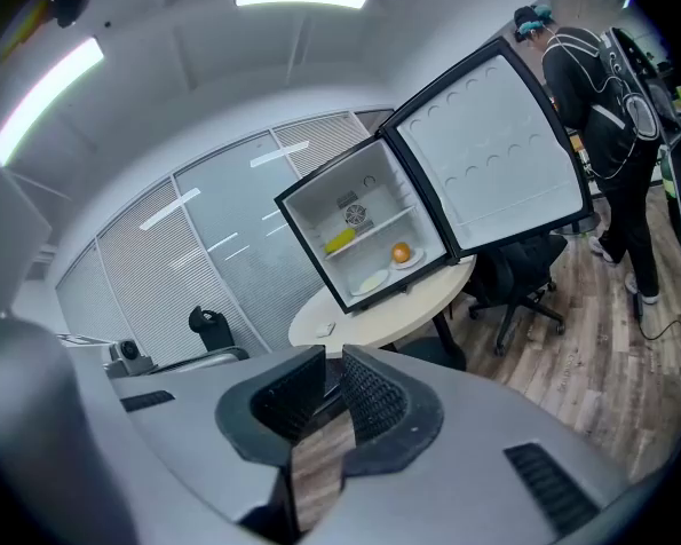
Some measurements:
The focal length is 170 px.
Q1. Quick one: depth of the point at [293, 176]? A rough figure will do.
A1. 155 centimeters

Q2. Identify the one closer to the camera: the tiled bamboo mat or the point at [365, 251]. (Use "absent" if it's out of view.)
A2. absent

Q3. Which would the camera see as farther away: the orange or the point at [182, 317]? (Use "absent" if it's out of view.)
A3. The point at [182, 317]

